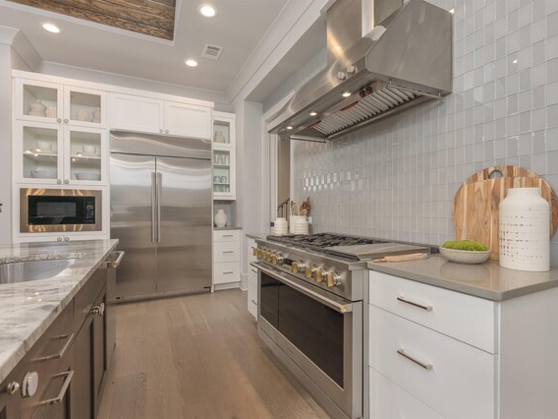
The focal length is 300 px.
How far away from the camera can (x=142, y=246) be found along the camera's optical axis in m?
3.67

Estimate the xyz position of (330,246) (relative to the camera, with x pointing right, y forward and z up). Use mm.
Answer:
(306, 1804, -220)

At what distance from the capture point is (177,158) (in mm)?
3855

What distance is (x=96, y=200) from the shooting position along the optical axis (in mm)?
3481

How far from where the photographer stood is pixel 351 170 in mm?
2518

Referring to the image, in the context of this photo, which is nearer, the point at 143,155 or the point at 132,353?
the point at 132,353

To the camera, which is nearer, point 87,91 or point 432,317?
point 432,317

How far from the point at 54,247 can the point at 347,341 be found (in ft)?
5.98

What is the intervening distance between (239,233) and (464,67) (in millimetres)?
3222

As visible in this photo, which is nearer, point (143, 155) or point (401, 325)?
point (401, 325)

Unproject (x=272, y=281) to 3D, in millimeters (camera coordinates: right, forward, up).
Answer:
(-48, 2279, -543)

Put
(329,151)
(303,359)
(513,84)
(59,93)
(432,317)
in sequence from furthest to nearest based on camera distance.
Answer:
(59,93), (329,151), (303,359), (513,84), (432,317)

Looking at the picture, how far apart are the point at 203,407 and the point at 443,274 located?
4.92ft

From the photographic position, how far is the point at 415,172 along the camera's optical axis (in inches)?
75.7

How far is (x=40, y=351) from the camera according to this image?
0.70 metres

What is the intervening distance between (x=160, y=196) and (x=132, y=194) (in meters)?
0.32

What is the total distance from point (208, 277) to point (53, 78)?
9.49 ft

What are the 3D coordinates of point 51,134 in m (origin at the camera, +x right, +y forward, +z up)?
(-2.57, 3.42, 0.85)

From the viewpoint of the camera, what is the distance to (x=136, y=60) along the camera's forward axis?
12.2 feet

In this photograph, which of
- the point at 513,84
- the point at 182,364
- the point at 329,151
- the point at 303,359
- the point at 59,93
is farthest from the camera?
the point at 59,93

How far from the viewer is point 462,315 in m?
1.01

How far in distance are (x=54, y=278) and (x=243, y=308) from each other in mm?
2611

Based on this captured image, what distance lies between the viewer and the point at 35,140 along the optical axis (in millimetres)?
3458
